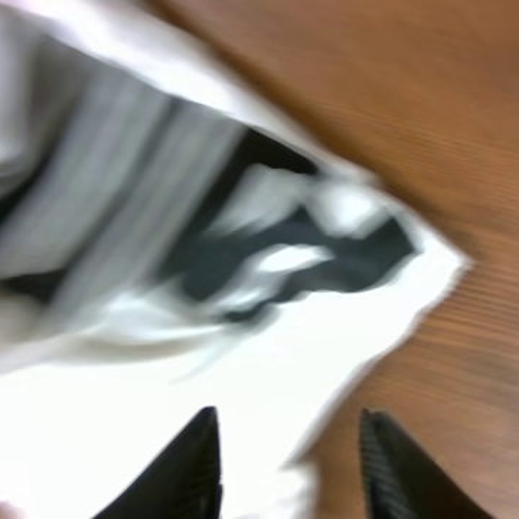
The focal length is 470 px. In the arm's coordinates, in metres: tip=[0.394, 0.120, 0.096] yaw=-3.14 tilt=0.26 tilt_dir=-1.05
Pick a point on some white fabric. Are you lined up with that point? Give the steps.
White fabric: pixel (28, 434)
Spot straight below the gripper: (334, 296)
Offset right in the image ≈ -0.151 m
Offset up in the image ≈ -0.080 m
Image right, in the arm's axes = (cos(yaw), sin(yaw)) = (cos(-3.14), sin(-3.14)) = (-1.000, -0.002)
Image up, in the arm's axes = (-sin(yaw), cos(yaw)) = (0.002, -1.000)
Move = offset right × image right + offset up × image up = -0.151 × (-1.000, -0.002) + (-0.080) × (0.002, -1.000) = (0.151, 0.080) m
New position = tip + move = (0.394, 0.120) + (0.151, 0.080) = (0.545, 0.200) m
Length of the move = √(0.151² + 0.080²) = 0.171 m
Lined up (within 0.02 m)? 0.171 ≥ 0.02, so no
